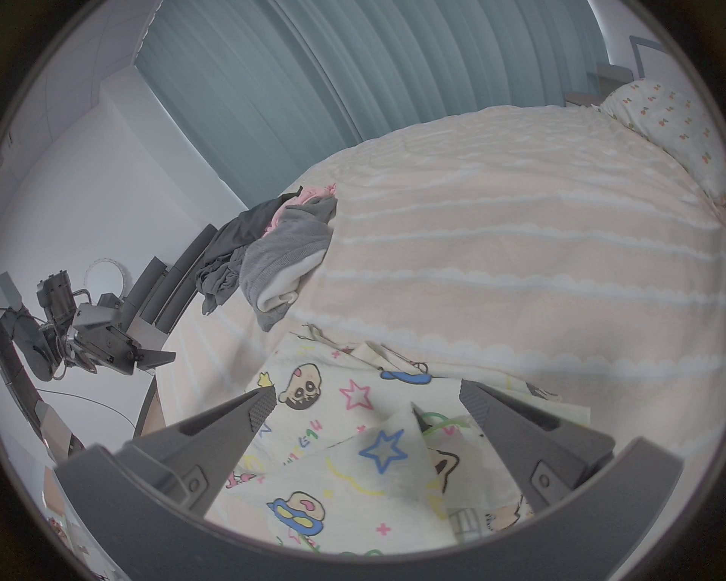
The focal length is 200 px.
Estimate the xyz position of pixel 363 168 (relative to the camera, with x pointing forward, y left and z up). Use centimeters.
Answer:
(59.1, -0.5, 41.1)

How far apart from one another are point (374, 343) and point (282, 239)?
0.789 ft

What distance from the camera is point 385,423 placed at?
0.342ft

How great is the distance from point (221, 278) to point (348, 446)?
52.7 cm

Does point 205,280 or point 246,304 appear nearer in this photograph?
point 246,304

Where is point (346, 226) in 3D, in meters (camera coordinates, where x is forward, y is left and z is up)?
(0.375, 0.031, 0.126)

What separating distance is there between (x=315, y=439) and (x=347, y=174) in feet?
2.321

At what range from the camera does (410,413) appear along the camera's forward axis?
0.103 metres

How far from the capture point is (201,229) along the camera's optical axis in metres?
1.694

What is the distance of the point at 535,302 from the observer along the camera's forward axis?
0.139 m

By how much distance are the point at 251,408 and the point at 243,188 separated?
241.3 cm

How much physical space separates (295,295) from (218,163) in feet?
7.565

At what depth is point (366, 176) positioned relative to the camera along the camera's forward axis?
20.16 inches

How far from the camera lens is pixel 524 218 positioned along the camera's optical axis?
0.192m

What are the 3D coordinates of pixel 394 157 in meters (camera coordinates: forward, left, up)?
(0.539, -0.101, 0.420)

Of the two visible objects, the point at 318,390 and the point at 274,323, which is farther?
the point at 274,323

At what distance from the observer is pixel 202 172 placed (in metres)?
1.539

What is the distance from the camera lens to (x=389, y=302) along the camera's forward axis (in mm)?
215

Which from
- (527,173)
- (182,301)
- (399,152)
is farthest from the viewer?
(182,301)

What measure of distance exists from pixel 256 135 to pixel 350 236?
5.625 ft

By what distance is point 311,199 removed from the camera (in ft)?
1.508

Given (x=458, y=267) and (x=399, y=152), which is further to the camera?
(x=399, y=152)

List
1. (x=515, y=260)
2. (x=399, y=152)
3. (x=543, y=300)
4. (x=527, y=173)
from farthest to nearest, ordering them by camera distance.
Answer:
1. (x=399, y=152)
2. (x=527, y=173)
3. (x=515, y=260)
4. (x=543, y=300)
